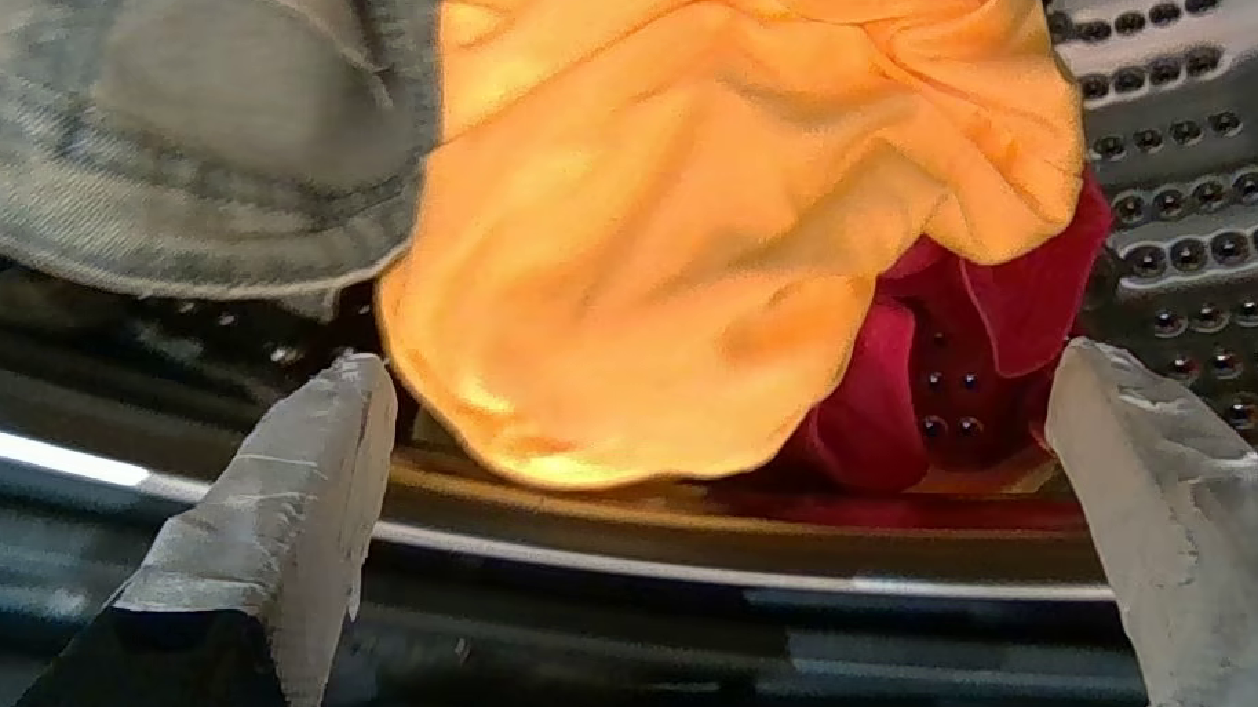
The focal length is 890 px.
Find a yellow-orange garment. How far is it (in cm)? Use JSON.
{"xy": [761, 91], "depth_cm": 15.9}
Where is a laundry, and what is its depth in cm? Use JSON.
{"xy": [124, 84], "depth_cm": 14.5}
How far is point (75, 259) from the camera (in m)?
0.150
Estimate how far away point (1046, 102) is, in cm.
17.1
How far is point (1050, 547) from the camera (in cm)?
16.8
